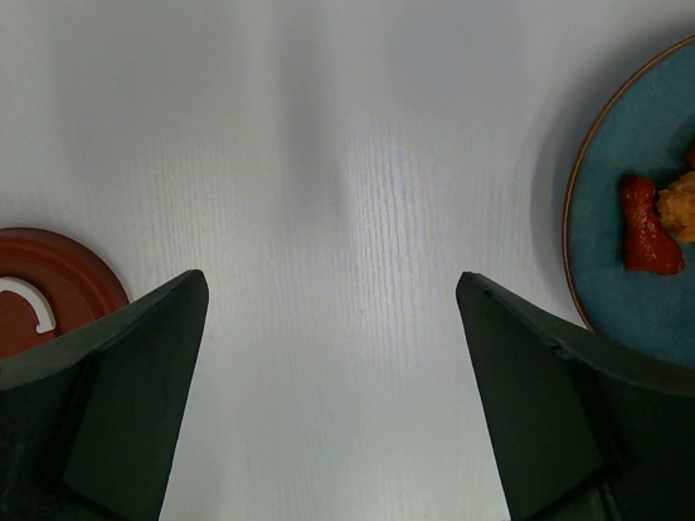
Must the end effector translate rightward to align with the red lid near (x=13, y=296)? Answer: No.
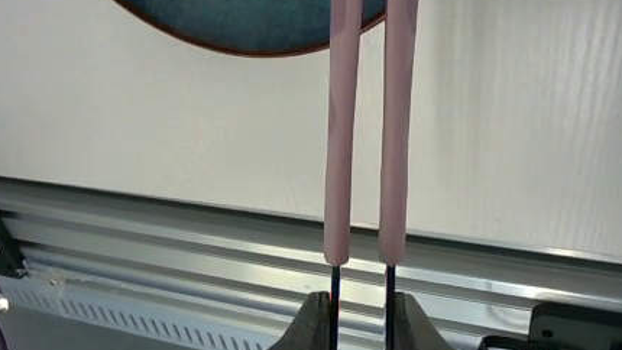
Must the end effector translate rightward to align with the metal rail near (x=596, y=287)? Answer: Yes.
